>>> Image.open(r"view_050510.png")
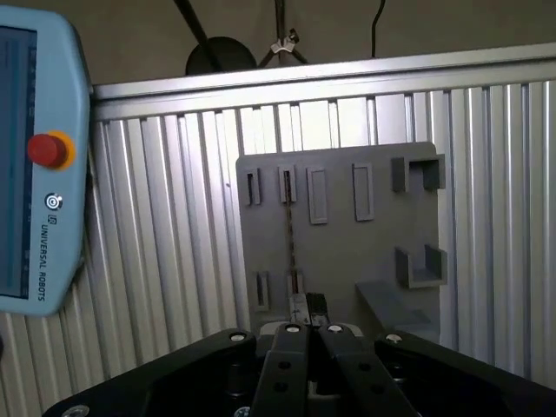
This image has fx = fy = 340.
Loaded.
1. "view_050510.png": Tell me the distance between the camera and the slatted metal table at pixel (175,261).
about 37.3 centimeters
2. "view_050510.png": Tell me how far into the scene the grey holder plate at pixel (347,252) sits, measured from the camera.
about 36.3 centimeters
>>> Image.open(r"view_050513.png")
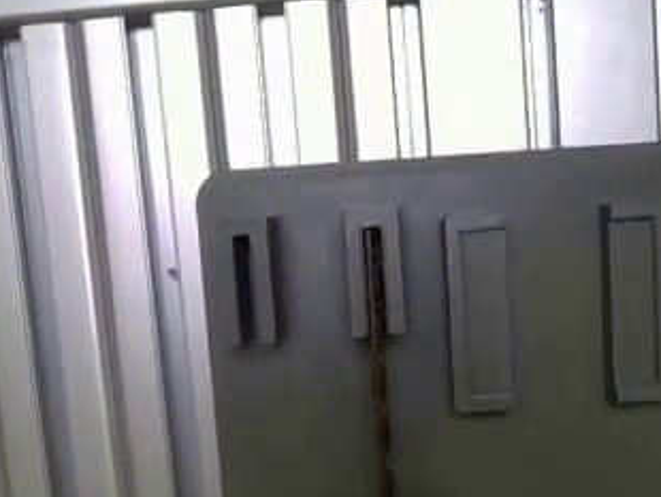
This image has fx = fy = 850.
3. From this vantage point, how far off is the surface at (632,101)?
about 25.4 centimeters
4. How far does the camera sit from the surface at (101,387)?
about 26.5 centimeters
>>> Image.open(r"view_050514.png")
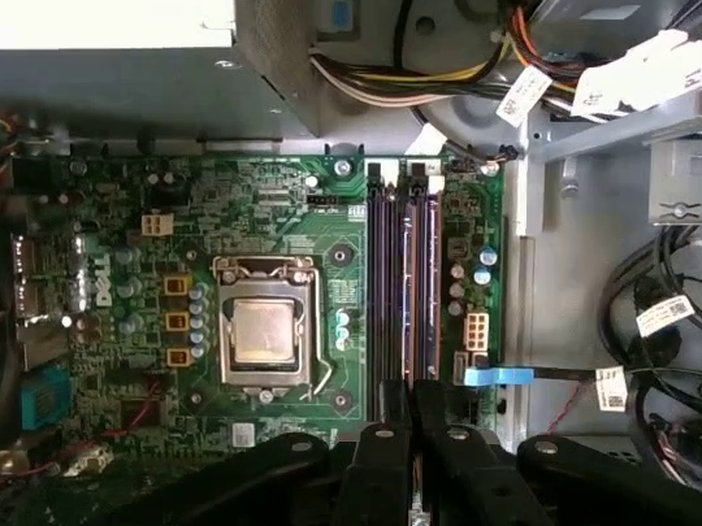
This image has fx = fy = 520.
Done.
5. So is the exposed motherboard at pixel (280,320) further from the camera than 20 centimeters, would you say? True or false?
true
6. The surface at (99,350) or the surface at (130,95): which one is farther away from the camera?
the surface at (99,350)
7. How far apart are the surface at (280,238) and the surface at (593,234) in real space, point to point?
about 16.4 centimeters
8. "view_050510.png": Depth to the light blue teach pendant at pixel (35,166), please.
about 32.4 centimeters
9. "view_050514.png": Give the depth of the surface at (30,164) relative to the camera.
about 24.6 centimeters
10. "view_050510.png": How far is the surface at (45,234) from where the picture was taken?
about 33.3 centimeters
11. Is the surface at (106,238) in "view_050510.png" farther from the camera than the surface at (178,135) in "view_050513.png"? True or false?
true
